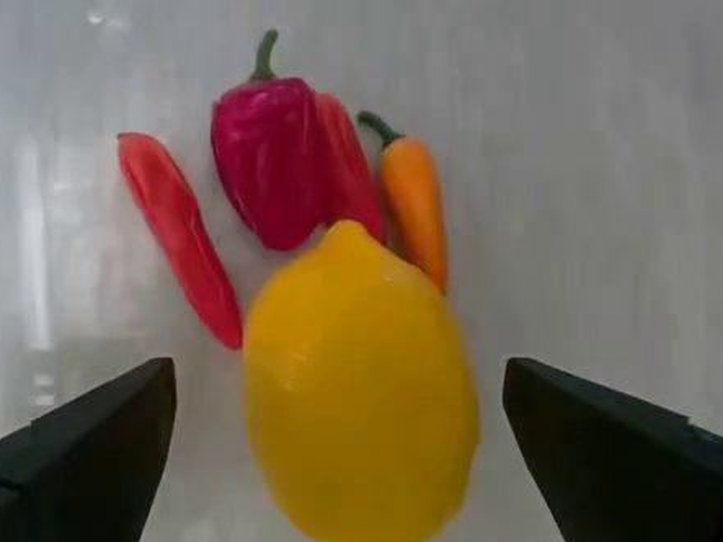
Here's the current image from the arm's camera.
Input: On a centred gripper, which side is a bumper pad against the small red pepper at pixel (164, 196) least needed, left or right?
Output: right
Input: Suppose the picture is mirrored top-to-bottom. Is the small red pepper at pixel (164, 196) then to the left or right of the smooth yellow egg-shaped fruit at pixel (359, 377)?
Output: left
